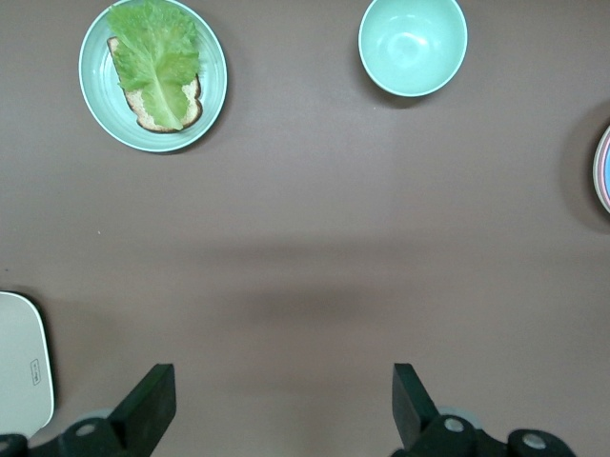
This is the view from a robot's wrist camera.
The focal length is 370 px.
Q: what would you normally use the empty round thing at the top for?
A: it's a bowl, normally used for holding or serving food.
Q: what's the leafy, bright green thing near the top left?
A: a piece of lettuce
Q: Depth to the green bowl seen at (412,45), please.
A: 493 millimeters
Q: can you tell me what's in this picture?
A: a robot gripper's two dark fingers reach over a grey-brown surface with a plate of bread and lettuce, an empty mint green bowl, a white object at the left edge and part of a striped round item at the right edge.
